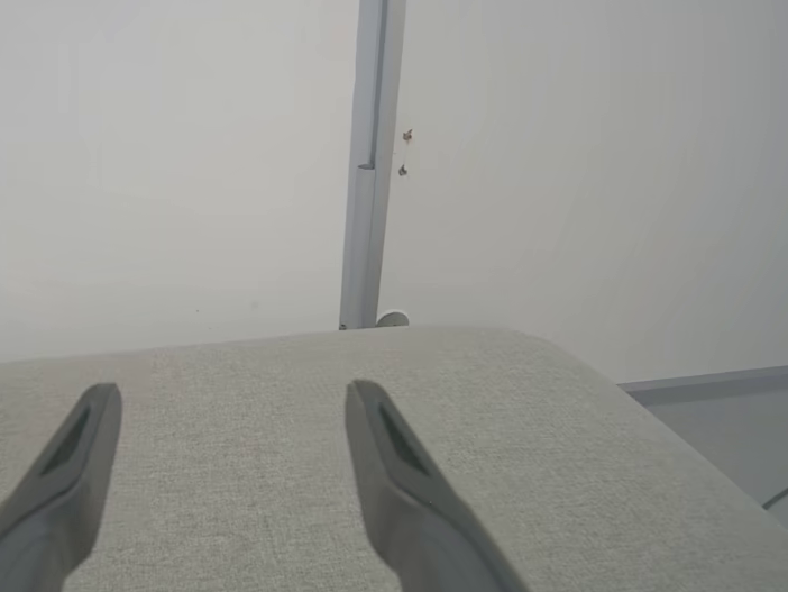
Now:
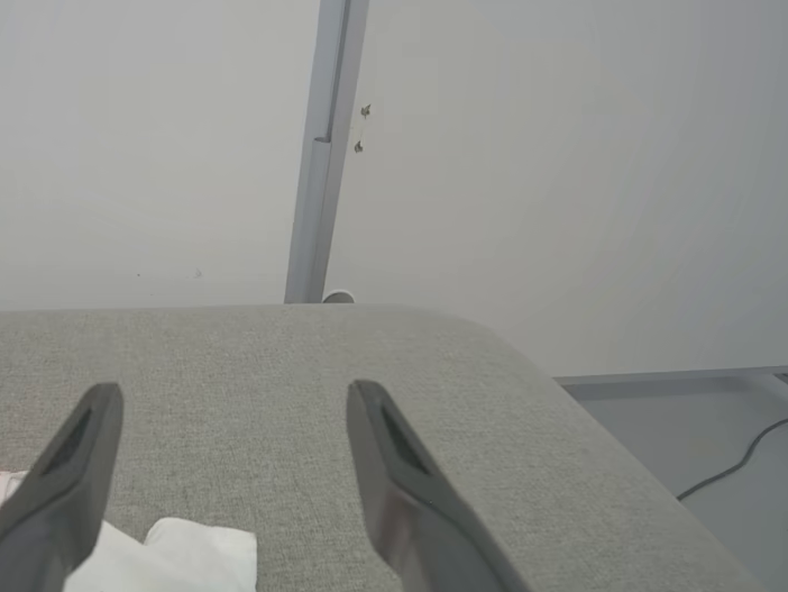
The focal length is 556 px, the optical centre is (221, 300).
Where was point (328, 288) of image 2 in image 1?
[381, 311]
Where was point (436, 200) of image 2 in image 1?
[485, 215]
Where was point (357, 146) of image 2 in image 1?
[401, 170]
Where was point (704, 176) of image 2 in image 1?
[766, 167]
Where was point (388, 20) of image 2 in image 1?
[423, 47]
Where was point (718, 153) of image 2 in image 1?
[779, 142]
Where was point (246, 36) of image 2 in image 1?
[286, 78]
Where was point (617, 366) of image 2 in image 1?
[693, 368]
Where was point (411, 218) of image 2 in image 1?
[461, 235]
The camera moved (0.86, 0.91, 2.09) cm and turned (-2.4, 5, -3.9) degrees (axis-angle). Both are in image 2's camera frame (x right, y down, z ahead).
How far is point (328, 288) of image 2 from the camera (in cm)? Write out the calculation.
Match in image 1: (381, 311)
Lens distortion: small
Without the rotation = (381, 311) rotated by (2.4, -5, 3.9) degrees = (329, 297)
Shift in y = 297 − 288 = 9 px, too small to triangulate
Depth by eye ≈ 69.2 cm
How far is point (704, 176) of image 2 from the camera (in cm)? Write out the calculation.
Match in image 1: (766, 167)
Lens distortion: too large to triangulate
Depth by eye ≈ 72.2 cm
